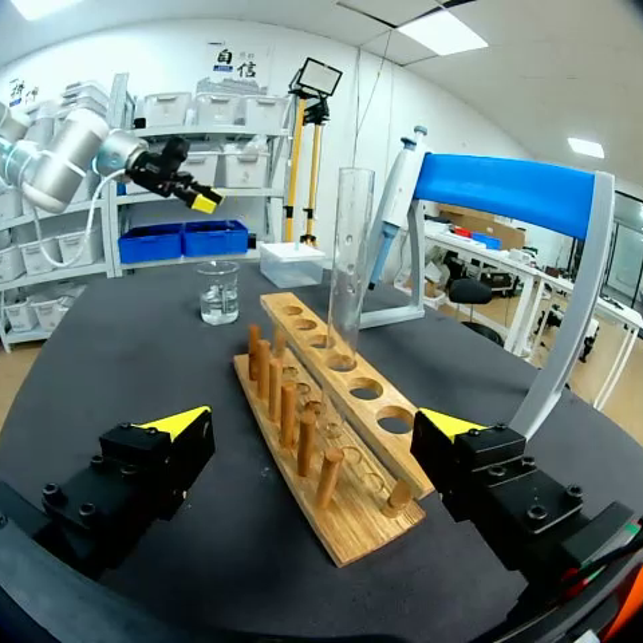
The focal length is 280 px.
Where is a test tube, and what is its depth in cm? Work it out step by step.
Pixel: (352, 268)
Edges: (333, 268), (367, 270)
Size in the image = √((367 - 333)² + (270 - 268)²) = 34 px
Real size ≈ 2.1 cm
Distance from the camera = focal length · real size / size in the image = 280 · 2.1 / 34 = 17.3 cm
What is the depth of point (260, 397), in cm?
25.0
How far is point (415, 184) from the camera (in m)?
0.314
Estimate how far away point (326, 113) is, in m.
1.626
